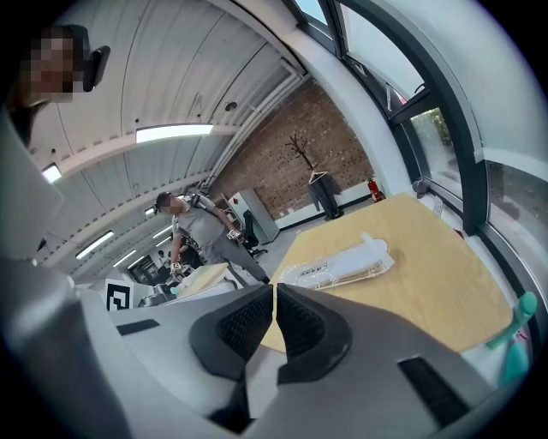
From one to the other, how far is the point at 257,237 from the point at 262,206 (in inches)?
33.97

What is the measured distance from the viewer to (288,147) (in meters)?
2.563

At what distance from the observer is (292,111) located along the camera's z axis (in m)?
2.131

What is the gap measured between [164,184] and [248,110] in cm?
290.2

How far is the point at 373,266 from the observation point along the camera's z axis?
0.265 m

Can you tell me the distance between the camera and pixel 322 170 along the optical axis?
2.460m

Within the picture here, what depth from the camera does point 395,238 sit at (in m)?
0.295

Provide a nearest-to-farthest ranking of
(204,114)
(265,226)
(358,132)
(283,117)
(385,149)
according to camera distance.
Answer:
(385,149) < (358,132) < (204,114) < (283,117) < (265,226)

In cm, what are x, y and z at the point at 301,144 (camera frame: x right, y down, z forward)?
(52.9, -155.7, 240.3)

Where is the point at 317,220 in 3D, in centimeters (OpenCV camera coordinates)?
(94.4, 1.3, 287.9)

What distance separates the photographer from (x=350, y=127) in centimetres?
181.8

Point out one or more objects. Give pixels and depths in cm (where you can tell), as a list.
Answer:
- person (200, 231)
- bag (341, 264): 34.1 cm

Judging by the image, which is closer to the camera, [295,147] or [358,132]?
[358,132]

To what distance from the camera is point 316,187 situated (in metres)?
2.395

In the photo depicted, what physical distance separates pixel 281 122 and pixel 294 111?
371 millimetres

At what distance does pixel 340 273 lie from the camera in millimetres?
320

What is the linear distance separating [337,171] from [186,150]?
328.9 cm

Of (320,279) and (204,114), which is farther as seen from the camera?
(204,114)
